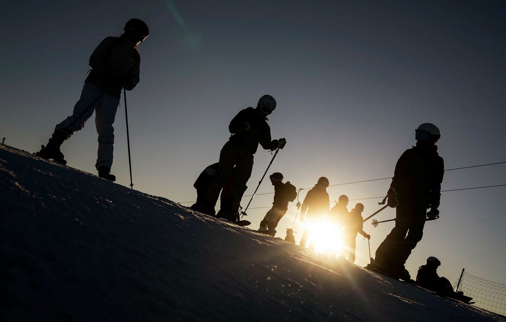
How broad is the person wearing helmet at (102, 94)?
0.41 m
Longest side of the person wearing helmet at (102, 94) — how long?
1.67 m
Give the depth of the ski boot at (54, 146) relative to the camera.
4.42 m
